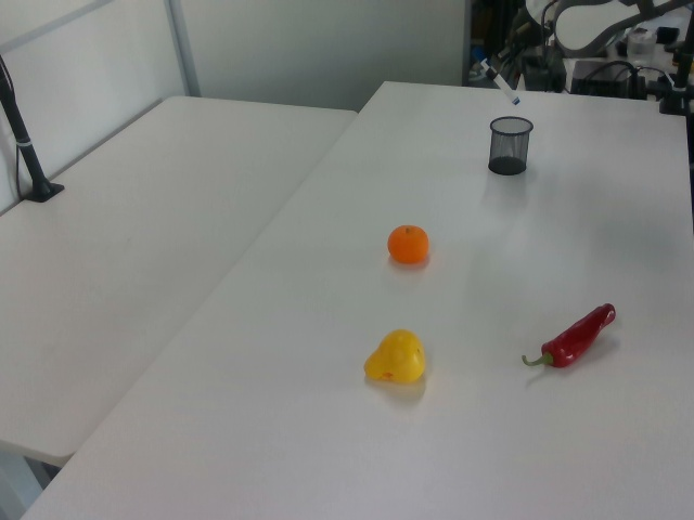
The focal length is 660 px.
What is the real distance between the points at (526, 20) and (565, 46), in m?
0.165
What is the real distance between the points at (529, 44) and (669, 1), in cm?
31.4
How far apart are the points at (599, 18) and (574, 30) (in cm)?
4.0
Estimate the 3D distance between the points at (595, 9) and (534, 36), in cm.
20.7
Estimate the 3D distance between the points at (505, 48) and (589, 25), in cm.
24.5
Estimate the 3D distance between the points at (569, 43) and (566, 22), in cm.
3.4
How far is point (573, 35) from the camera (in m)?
1.040
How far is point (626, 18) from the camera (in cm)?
98.7
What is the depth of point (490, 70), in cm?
133.4
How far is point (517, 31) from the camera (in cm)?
122.3
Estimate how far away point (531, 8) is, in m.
1.172
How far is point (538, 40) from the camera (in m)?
1.218
